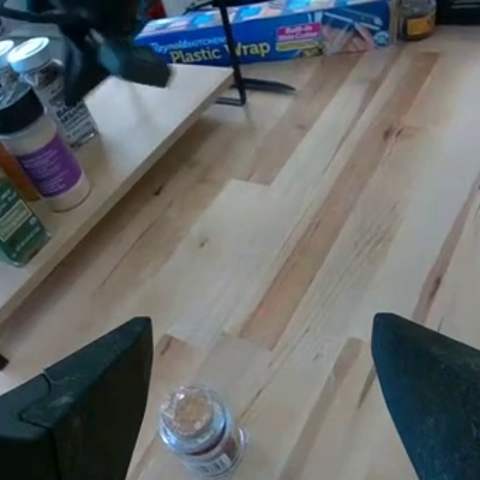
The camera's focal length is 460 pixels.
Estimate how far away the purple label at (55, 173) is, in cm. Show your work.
Actual span ≈ 4.4 cm
Edges: (40, 148), (66, 191)
Apparent span = sqrt((66 - 40)^2 + (191 - 148)^2) = 50 px
Depth = focal length * actual span / apparent span = 460 * 4.4 / 50 = 40.5 cm
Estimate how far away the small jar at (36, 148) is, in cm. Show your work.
Actual span ≈ 4.2 cm
Edges: (19, 161), (59, 132)
Apparent span = sqrt((59 - 19)^2 + (161 - 132)^2) = 49 px
Depth = focal length * actual span / apparent span = 460 * 4.2 / 49 = 39.4 cm
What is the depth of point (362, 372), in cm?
30.5
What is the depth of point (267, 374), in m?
0.322
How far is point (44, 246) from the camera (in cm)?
40.8
